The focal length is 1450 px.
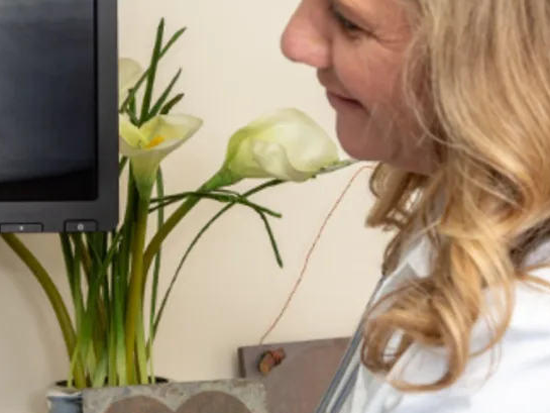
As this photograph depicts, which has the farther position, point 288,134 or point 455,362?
point 288,134

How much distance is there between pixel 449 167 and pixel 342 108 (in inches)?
5.0

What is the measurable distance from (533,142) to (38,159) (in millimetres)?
814

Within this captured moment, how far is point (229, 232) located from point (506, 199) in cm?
101

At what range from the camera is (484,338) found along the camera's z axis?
0.84 m

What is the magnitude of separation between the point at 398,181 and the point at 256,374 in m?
0.74

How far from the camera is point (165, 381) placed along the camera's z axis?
1.76 m

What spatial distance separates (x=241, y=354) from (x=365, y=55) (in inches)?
37.8

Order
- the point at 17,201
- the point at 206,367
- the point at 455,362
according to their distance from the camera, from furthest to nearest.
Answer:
the point at 206,367 > the point at 17,201 > the point at 455,362

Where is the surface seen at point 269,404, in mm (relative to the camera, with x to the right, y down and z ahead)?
(-7, 250, 1839)

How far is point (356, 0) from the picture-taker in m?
0.93

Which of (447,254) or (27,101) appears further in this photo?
(27,101)

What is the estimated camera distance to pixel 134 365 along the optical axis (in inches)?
67.5

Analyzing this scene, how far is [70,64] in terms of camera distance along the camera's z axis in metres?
1.59

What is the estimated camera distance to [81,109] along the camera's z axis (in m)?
1.59

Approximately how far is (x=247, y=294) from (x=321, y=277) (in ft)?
0.38

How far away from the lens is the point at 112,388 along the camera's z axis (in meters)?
1.64

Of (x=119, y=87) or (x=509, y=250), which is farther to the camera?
(x=119, y=87)

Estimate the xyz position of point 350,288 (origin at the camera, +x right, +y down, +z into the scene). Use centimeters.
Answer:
(10, 11, 197)

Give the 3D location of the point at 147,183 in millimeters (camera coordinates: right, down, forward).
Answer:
(-144, -26, 1643)

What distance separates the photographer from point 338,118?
1024mm

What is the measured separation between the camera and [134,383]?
1719 mm

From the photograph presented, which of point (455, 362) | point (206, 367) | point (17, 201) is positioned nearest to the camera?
point (455, 362)
